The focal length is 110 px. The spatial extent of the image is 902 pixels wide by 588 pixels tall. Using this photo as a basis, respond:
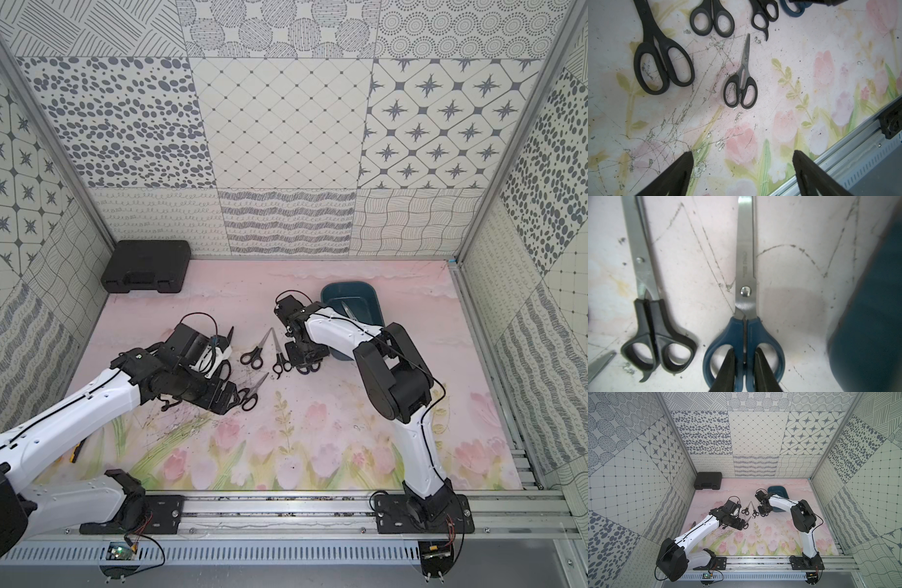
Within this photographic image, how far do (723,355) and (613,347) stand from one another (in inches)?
3.56

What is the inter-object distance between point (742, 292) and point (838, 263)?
72mm

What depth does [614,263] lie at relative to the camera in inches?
2.84

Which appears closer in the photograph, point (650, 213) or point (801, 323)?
point (650, 213)

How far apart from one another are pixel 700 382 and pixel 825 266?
0.464 feet

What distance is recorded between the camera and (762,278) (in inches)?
3.13

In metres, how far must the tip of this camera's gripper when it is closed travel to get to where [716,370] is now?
0.031

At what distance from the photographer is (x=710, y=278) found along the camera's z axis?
78mm

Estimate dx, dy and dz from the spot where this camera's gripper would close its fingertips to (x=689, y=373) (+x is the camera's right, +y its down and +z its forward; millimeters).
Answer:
(-51, 19, 6)

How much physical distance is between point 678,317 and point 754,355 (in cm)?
6.4

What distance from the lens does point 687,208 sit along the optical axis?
66 mm

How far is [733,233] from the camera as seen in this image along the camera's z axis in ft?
0.231

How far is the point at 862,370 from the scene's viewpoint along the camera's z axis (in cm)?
6.6

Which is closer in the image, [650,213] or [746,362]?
[650,213]

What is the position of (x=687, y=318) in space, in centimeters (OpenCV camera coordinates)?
(-4.4, 1.9, 8.6)

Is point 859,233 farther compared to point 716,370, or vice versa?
point 716,370

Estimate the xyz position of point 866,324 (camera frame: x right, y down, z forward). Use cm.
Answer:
(7.8, 1.9, 7.0)

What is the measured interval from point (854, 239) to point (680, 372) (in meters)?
0.169

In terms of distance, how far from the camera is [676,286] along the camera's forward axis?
0.078m

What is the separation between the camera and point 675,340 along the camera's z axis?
8.4 centimetres

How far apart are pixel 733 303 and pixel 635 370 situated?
105mm

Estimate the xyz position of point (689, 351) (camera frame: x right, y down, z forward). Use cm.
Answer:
(-4.6, 4.8, 9.5)

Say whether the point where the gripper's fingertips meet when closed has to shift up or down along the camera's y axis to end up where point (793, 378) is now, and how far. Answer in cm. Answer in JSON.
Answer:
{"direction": "down", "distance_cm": 2.9}

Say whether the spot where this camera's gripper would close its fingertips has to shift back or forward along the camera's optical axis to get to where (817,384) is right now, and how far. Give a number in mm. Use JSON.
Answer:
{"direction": "forward", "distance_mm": 18}
